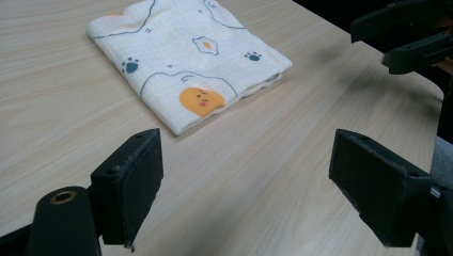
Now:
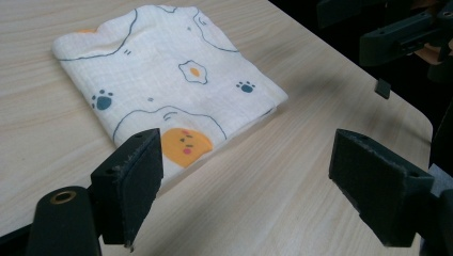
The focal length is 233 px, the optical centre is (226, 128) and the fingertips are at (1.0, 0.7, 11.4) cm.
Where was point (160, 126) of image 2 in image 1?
[179, 85]
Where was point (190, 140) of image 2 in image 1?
[205, 96]
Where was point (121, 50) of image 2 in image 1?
[143, 28]
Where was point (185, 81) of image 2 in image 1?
[199, 52]
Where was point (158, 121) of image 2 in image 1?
[177, 81]
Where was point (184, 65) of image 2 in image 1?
[197, 39]
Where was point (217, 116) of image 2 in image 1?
[228, 78]
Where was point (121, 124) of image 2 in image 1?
[146, 82]
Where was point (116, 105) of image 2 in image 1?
[142, 68]
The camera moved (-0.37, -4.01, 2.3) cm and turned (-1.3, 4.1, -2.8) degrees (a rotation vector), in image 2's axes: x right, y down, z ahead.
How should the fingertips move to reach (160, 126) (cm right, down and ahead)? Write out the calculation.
In image 1: (179, 85)
Lens distortion: small
With the camera's turn undone = (179, 85) rotated by (1.3, -4.1, 2.8) degrees = (163, 76)
Shift in y = 76 - 126 = -50 px
Pixels from centre = 76 - 128 = -52 px
Depth = (focal length * move down - pixels from centre * move ahead) / shift = (233 * (-4.01) - (-52) * 2.3) / (-50) = (-934.33 - (-119.6)) / (-50) = -814.73 / (-50) = 16.3 cm
Right of the camera = (x - centre x) * depth / focal length = (160 - 226) * 16.3 / 233 = -4.6 cm
Down from the camera = (y - centre y) * depth / focal length = (126 - 128) * 16.3 / 233 = -0.1 cm
From the fingertips = (right, down, depth) - fingertips = (-4.6, -0.1, 16.3) - (1.0, 0.7, 11.4) = (-5.6, -0.8, 4.9) cm
Would the fingertips close on that exact spot? no
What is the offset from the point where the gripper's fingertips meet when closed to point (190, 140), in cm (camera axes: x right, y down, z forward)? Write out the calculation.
In image 1: (205, 96)
Lens distortion: small
With the camera's turn undone = (205, 96) rotated by (1.3, -4.1, 2.8) degrees = (190, 89)
Shift in y = 89 - 140 = -51 px
Pixels from centre = 89 - 128 = -39 px
Depth = (focal length * move down - pixels from centre * move ahead) / shift = (233 * (-4.01) - (-39) * 2.3) / (-51) = (-934.33 - (-89.7)) / (-51) = -844.63 / (-51) = 16.6 cm
Right of the camera = (x - centre x) * depth / focal length = (190 - 226) * 16.6 / 233 = -2.6 cm
Down from the camera = (y - centre y) * depth / focal length = (140 - 128) * 16.6 / 233 = 0.9 cm
From the fingertips = (right, down, depth) - fingertips = (-2.6, 0.9, 16.6) - (1.0, 0.7, 11.4) = (-3.6, 0.2, 5.2) cm
Would the fingertips close on that exact spot? no
